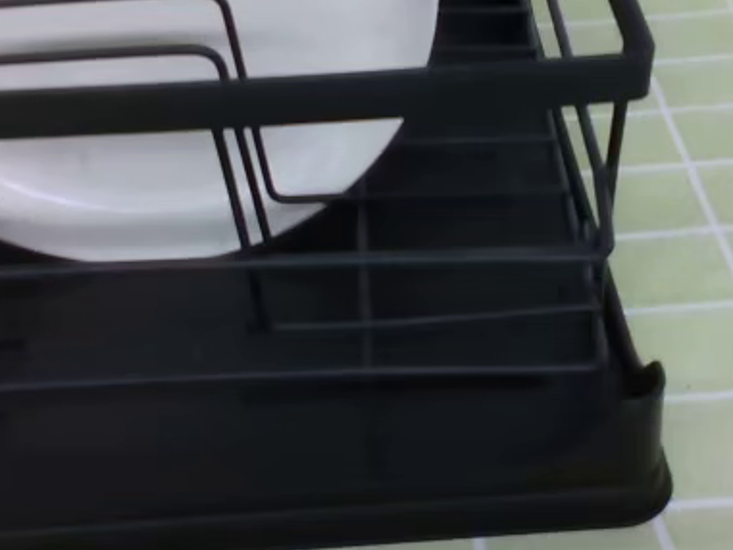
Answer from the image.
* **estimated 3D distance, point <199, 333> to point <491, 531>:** 0.119m
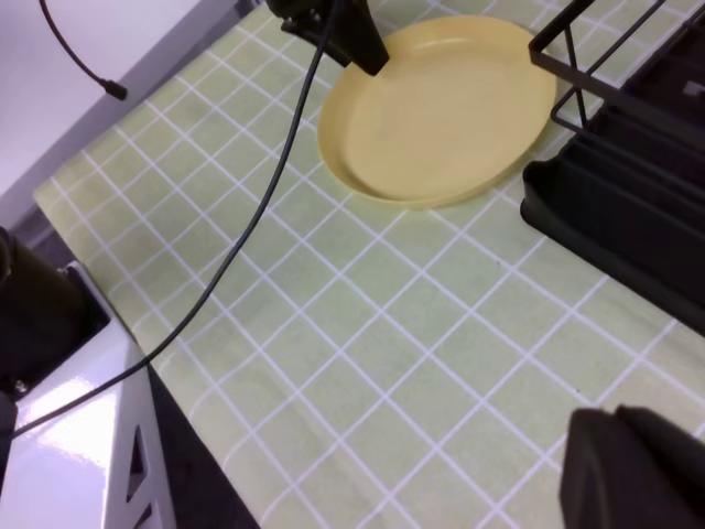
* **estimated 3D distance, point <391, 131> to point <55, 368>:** 0.373m
